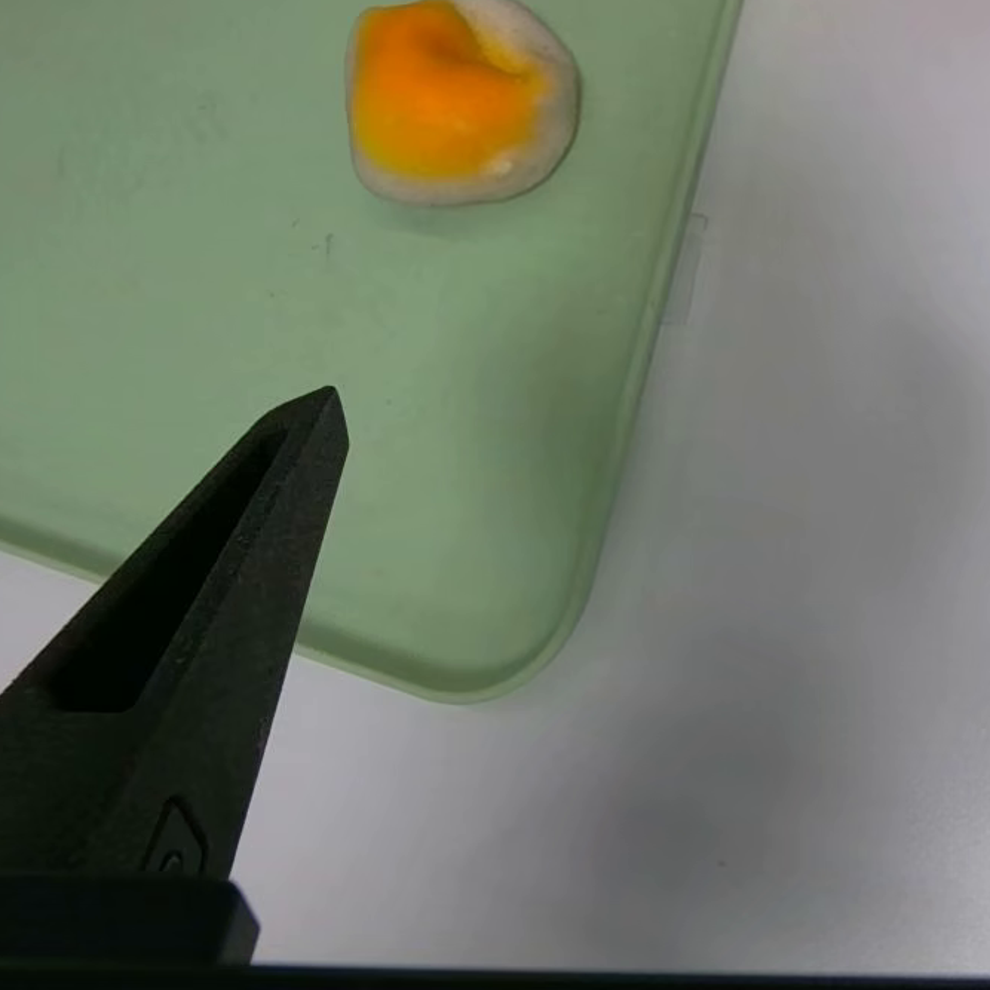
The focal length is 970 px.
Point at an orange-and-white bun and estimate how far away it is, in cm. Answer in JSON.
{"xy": [459, 67], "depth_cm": 23.8}
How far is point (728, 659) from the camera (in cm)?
23.9
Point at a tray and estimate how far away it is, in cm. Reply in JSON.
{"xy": [36, 250], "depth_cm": 31.9}
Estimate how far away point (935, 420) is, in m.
0.23
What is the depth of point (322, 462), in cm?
11.2
